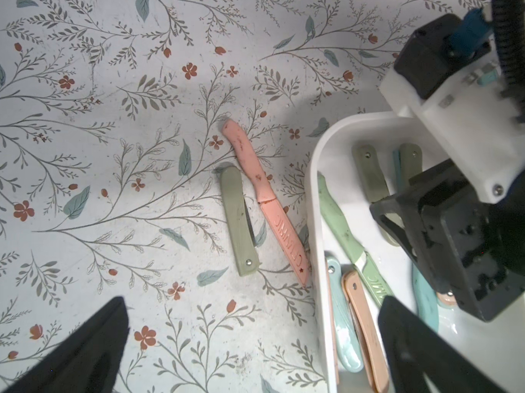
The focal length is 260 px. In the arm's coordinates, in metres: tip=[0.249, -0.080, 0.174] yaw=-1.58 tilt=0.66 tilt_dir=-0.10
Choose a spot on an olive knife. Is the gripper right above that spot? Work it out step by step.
Olive knife: at (237, 220)
Going straight down, the gripper lands at: (240, 251)
Offset right in the picture ≈ -0.003 m
Offset up in the picture ≈ 0.027 m
Picture right, in the arm's axes = (cos(yaw), sin(yaw)) = (cos(-1.58), sin(-1.58)) = (-0.009, -1.000)
Picture up, in the arm's axes = (-sin(yaw), cos(yaw)) = (1.000, -0.009)
Move = offset right × picture right + offset up × picture up = -0.003 × (-0.009, -1.000) + 0.027 × (1.000, -0.009) = (0.027, 0.003) m
Goal = tip + move = (0.249, -0.080) + (0.027, 0.003) = (0.276, -0.077) m
Length of the move = √(0.027² + 0.003²) = 0.027 m
Lined up (within 0.02 m)? 0.027 ≥ 0.02, so no
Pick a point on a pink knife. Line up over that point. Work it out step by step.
Pink knife: at (258, 188)
Going straight down, the gripper lands at: (240, 251)
Offset right in the picture ≈ 0.017 m
Offset up in the picture ≈ 0.056 m
Picture right, in the arm's axes = (cos(yaw), sin(yaw)) = (cos(-1.58), sin(-1.58)) = (-0.009, -1.000)
Picture up, in the arm's axes = (-sin(yaw), cos(yaw)) = (1.000, -0.009)
Move = offset right × picture right + offset up × picture up = 0.017 × (-0.009, -1.000) + 0.056 × (1.000, -0.009) = (0.056, -0.018) m
Goal = tip + move = (0.249, -0.080) + (0.056, -0.018) = (0.305, -0.098) m
Length of the move = √(0.056² + (-0.018)²) = 0.059 m
Lined up already (within 0.02 m)? 0.059 ≥ 0.02, so no
